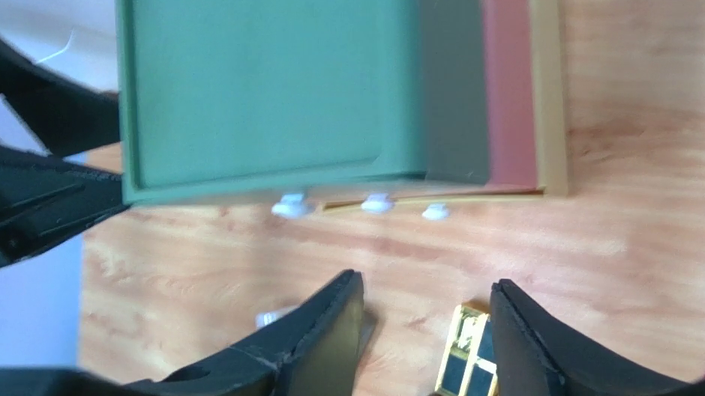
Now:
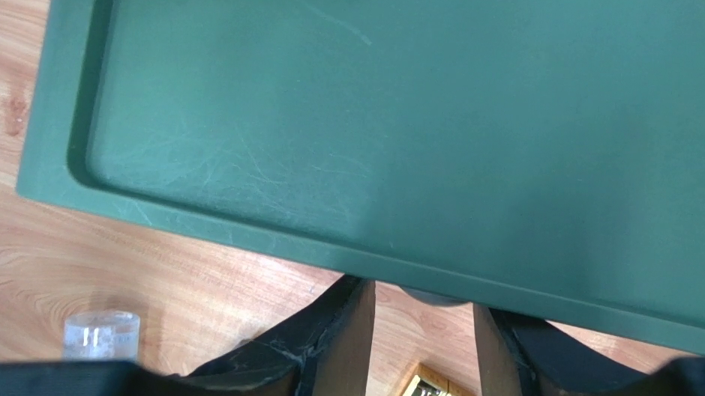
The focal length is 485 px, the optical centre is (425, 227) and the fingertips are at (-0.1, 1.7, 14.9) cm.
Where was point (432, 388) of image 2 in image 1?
[473, 314]
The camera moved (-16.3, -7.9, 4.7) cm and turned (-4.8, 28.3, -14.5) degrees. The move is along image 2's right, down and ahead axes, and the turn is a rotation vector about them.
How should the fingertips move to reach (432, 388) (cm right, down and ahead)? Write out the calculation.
In image 1: (473, 314)
Lens distortion: small
With the camera's turn undone = (473, 314) rotated by (4.8, -28.3, 14.5) degrees = (205, 256)
Shift in x = 205 - 432 = -227 px
Pixels from centre = 205 - 425 = -220 px
Depth = (focal length * move right - pixels from centre * move ahead) / shift = (485 * (-16.3) - (-220) * 4.7) / (-227) = (-7905.5 - (-1034)) / (-227) = -6871.5 / (-227) = 30.3 cm
Right of the camera = (x - centre x) * depth / focal length = (432 - 425) * 30.3 / 485 = 0.4 cm
Down from the camera = (y - centre y) * depth / focal length = (388 - 227) * 30.3 / 485 = 10.1 cm
From the fingertips = (right, down, depth) - fingertips = (0.4, 10.1, 30.3) - (-0.1, 1.7, 14.9) = (0.5, 8.4, 15.4) cm
Is that point where the fingertips would close? no
